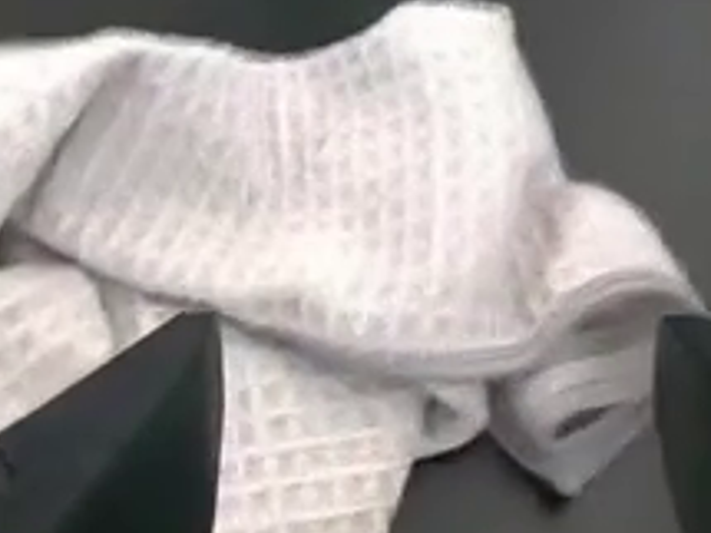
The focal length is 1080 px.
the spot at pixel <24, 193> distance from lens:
231 mm
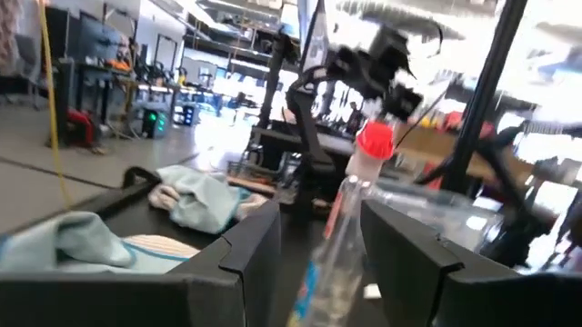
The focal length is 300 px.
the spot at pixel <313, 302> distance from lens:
286 mm
